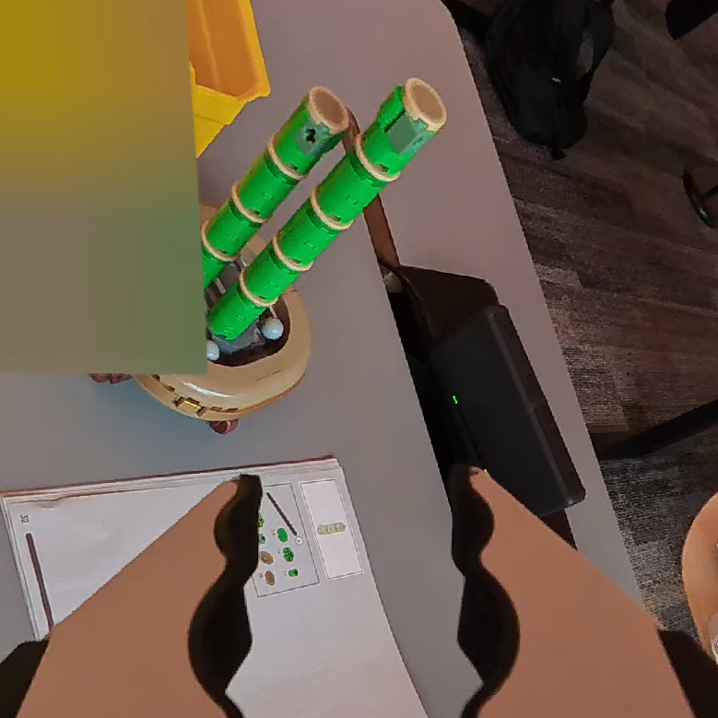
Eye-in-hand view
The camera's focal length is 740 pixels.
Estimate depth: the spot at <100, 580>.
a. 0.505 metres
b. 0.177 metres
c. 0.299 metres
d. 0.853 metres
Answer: c. 0.299 metres
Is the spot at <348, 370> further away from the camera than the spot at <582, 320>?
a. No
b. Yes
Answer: a. No
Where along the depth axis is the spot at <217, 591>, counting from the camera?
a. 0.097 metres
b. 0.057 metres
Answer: a. 0.097 metres
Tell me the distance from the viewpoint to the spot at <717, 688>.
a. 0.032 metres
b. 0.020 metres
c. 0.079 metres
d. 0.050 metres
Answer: c. 0.079 metres
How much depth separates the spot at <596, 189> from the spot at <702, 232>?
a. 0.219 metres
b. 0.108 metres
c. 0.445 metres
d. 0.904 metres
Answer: c. 0.445 metres
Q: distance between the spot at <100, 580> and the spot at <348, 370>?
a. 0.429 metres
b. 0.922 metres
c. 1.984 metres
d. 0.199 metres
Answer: d. 0.199 metres
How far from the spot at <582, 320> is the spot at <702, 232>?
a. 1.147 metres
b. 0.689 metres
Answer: a. 1.147 metres
